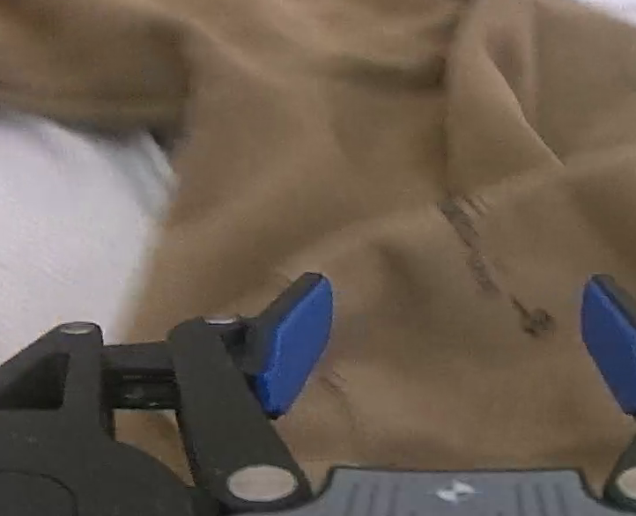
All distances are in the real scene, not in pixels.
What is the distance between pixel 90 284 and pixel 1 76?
0.175 m

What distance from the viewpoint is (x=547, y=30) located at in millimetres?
417

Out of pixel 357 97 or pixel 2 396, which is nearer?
pixel 2 396

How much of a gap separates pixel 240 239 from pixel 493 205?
11.8cm

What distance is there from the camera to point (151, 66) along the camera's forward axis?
0.354m

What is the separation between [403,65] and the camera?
1.408 ft

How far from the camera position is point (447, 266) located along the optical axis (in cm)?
26.4

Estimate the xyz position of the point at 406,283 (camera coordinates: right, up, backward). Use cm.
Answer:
(3.5, -1.0, -26.2)

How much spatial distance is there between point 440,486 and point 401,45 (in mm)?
439

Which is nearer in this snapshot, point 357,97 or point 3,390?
point 3,390

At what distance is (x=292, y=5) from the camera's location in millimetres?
494

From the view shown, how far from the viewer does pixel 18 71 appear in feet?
1.251

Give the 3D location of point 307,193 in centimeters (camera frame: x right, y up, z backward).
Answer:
(-0.5, 3.2, -33.1)

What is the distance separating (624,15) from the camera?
1.960 ft

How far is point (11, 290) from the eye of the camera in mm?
298

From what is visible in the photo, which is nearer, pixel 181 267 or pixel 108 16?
pixel 181 267

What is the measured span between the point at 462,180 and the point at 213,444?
0.948ft

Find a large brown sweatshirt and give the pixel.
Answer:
(549, 146)
